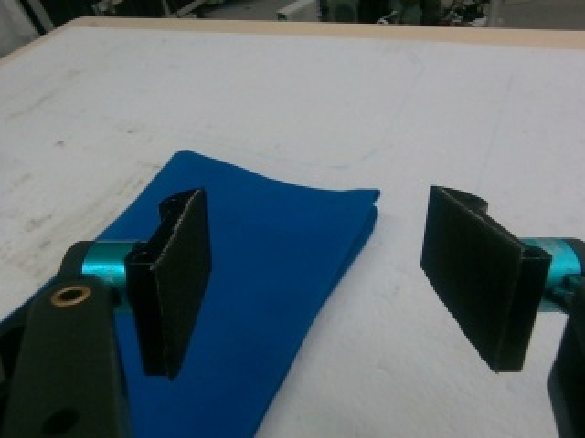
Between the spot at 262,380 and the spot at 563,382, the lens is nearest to the spot at 563,382.
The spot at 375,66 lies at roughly 0.371 metres from the camera.
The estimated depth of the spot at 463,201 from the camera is 0.092 metres.
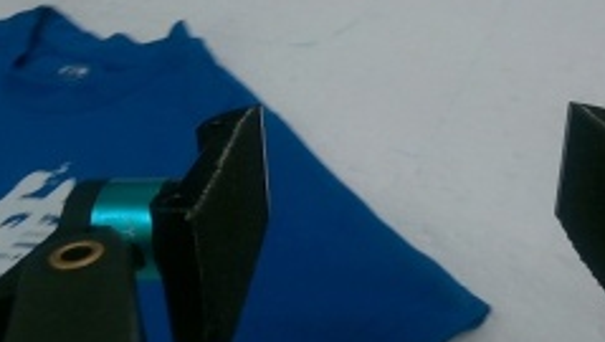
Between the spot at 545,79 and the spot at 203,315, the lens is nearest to the spot at 203,315.
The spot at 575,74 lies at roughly 0.226 metres from the camera.
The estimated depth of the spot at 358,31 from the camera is 0.286 metres.
